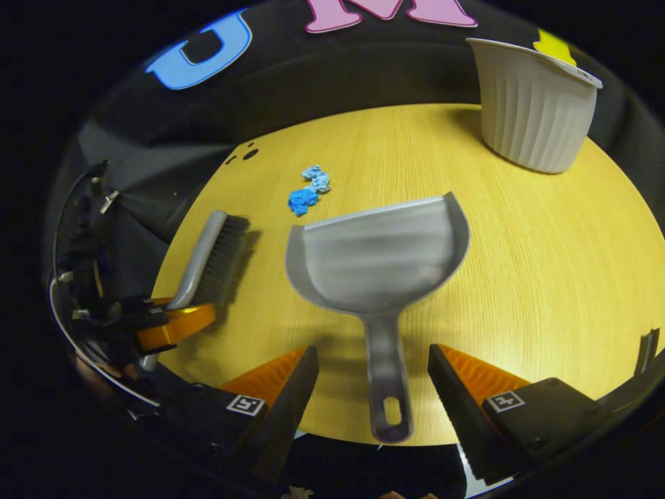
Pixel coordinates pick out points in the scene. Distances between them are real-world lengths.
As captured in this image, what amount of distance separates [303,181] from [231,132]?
449 mm

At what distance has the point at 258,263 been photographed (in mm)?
306

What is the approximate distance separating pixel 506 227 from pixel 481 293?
4.11 inches

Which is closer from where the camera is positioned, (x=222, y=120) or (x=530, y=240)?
(x=530, y=240)

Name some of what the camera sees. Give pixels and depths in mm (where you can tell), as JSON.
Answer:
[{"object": "dustpan", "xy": [377, 263], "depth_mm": 233}, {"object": "ribbed white garbage bin", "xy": [533, 104]}]

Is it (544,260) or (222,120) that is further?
(222,120)

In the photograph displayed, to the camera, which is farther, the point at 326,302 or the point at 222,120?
the point at 222,120

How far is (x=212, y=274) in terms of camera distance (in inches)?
9.42

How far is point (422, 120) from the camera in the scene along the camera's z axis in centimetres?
38.2

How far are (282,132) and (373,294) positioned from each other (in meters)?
0.597

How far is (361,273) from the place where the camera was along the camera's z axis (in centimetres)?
23.4

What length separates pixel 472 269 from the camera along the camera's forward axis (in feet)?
0.645

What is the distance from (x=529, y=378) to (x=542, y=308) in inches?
3.37

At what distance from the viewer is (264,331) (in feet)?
0.806

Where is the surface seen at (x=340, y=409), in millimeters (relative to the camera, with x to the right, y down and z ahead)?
(-1, 184, 170)

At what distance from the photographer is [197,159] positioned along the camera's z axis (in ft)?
1.973

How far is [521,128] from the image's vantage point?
17.0 centimetres

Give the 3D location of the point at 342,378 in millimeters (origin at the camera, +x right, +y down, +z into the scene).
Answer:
(5, 148, 189)
